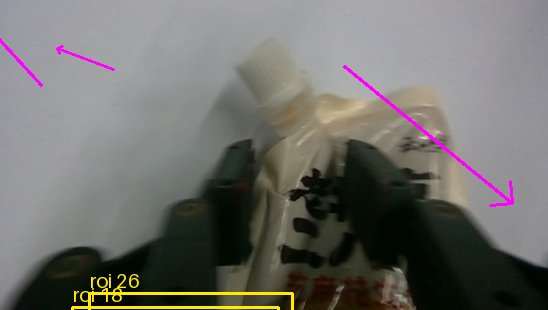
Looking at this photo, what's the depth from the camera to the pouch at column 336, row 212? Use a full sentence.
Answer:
In this image, the depth of the pouch at column 336, row 212 is roughly 0.082 m.
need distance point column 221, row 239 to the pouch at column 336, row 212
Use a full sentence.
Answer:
The distance from point column 221, row 239 to the pouch at column 336, row 212 is 0.034 m.
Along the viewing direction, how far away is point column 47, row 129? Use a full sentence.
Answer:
The camera sees point column 47, row 129 at a depth of 0.114 m.
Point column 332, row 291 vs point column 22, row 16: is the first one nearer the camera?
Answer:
Yes.
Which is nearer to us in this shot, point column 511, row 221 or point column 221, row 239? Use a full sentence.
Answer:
Of point column 511, row 221 and point column 221, row 239, the camera is closer to point column 221, row 239.
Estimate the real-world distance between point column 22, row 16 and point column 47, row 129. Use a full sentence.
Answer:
A straight line from point column 22, row 16 to point column 47, row 129 would be 0.056 m long.
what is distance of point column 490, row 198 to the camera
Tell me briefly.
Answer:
The depth of point column 490, row 198 is 0.110 m.
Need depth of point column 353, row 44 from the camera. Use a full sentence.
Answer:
The range from the camera to point column 353, row 44 is 0.124 m.
